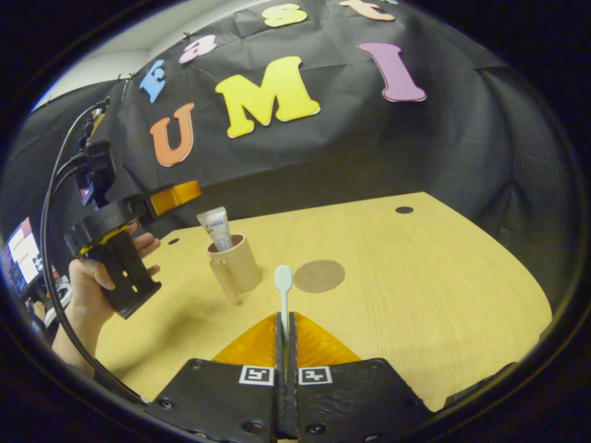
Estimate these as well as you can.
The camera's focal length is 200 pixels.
In this image, the depth of the surface at <156, 138> is roughly 0.76 meters.
Along the camera's viewing axis, the surface at <318, 220> is 0.57 meters out.
Of the two, the surface at <363, 222> and the surface at <308, 357>, the one nearest the camera is the surface at <308, 357>.
